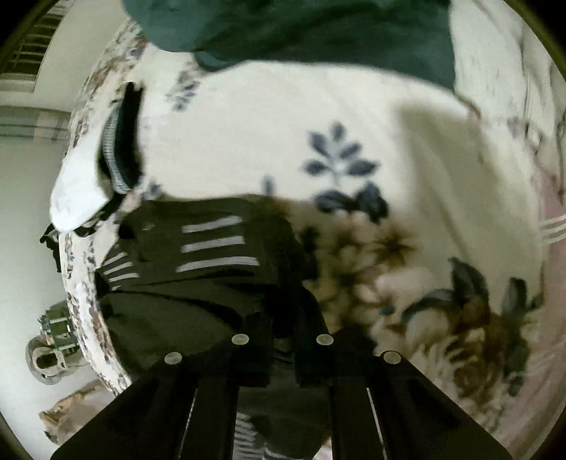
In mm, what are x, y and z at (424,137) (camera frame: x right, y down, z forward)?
(111, -81, 132)

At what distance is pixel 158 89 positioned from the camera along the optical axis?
0.27 metres

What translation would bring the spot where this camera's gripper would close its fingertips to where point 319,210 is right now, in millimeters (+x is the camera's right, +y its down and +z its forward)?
(28, -60, 42)

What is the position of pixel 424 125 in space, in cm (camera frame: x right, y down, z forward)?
(11.3, -9.2, 13.0)

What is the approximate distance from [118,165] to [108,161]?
0.03 meters

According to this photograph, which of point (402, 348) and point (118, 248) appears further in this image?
point (118, 248)

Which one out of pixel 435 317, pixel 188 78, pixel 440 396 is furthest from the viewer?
pixel 188 78

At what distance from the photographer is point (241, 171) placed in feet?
0.66

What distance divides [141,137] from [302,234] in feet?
1.04

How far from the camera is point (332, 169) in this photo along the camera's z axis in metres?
0.17

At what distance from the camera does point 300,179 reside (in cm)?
17.7

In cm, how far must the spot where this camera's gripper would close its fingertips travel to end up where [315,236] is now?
6.4

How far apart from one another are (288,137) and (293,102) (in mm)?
37

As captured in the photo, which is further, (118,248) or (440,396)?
(118,248)

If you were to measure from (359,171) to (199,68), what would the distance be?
0.891ft

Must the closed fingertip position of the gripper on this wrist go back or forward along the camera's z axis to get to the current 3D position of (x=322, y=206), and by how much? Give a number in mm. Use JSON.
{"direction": "forward", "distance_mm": 41}

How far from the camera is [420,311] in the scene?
13.9 centimetres

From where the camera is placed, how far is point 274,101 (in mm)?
183

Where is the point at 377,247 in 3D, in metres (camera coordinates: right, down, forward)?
(0.070, 0.006, 0.153)

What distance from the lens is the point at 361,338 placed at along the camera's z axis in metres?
0.16

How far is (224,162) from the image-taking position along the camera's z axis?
0.685 feet

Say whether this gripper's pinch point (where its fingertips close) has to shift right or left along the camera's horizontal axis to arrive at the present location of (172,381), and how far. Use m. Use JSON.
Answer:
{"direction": "left", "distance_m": 0.036}

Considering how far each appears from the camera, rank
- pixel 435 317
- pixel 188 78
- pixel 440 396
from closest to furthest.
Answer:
pixel 440 396 → pixel 435 317 → pixel 188 78

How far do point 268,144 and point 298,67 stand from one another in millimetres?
94

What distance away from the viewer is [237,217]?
194mm

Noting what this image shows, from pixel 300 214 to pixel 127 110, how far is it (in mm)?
362

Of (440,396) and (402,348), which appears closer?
(440,396)
